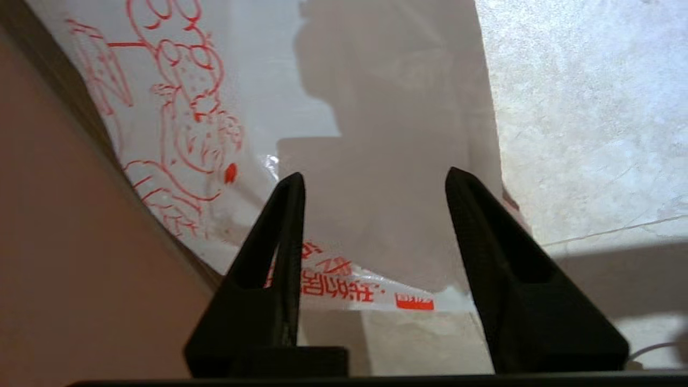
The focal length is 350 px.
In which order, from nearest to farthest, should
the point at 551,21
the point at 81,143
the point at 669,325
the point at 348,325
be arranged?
1. the point at 551,21
2. the point at 669,325
3. the point at 81,143
4. the point at 348,325

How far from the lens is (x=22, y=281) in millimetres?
332

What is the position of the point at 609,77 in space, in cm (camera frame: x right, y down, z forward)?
(18.7, -8.5, 24.8)

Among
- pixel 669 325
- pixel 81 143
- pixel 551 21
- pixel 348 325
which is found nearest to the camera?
pixel 551 21

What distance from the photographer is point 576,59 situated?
24.9 cm

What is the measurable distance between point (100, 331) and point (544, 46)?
493 mm

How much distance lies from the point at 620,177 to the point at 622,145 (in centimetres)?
2.8

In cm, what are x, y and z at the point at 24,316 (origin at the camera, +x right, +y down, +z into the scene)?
(-30.0, 11.2, 32.6)

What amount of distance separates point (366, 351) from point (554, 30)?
0.506 metres

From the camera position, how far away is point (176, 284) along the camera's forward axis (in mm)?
465

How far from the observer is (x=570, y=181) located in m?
0.290

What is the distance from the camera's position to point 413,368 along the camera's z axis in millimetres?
557

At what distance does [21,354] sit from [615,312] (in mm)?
555

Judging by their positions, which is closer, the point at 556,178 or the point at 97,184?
the point at 556,178

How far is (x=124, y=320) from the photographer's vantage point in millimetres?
397

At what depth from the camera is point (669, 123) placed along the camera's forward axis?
25.0 centimetres

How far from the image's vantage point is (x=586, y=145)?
0.273 m

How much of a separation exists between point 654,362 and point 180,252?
22.02 inches

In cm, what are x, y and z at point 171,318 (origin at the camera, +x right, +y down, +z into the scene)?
(-22.1, 15.5, 44.4)

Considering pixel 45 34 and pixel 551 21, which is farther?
pixel 45 34

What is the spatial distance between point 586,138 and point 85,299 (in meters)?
0.499

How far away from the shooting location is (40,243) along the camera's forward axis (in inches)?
13.90

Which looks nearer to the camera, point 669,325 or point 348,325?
point 669,325
